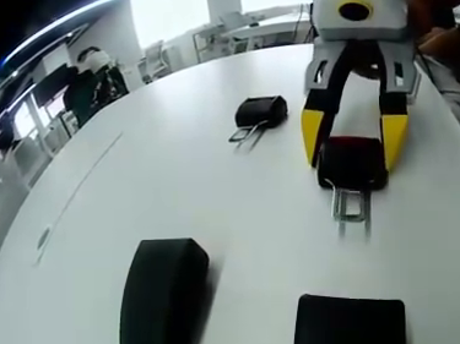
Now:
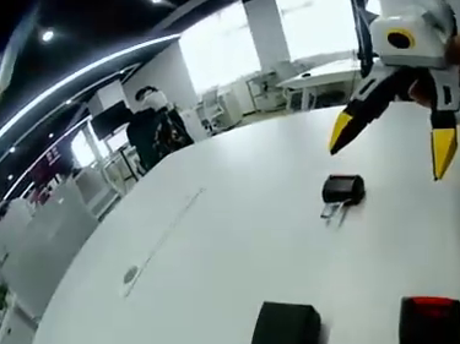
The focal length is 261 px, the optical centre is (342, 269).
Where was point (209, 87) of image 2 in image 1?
[154, 42]
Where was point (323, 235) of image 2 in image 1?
[229, 162]
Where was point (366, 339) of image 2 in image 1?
[266, 284]
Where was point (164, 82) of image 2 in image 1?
[110, 40]
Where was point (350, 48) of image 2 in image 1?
[304, 2]
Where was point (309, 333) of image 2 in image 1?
[191, 275]
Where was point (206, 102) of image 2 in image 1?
[149, 57]
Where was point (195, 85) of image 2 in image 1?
[140, 41]
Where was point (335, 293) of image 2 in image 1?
[233, 226]
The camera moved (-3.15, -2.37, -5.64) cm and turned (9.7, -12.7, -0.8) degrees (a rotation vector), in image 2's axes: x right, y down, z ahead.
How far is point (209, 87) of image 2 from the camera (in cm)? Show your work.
Same point in image 1: (154, 42)
Lens distortion: too large to triangulate
Depth by eye ≈ 351.0 cm
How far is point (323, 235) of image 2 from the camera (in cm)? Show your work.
Same point in image 1: (229, 162)
Lens distortion: too large to triangulate
Depth by eye ≈ 30.2 cm
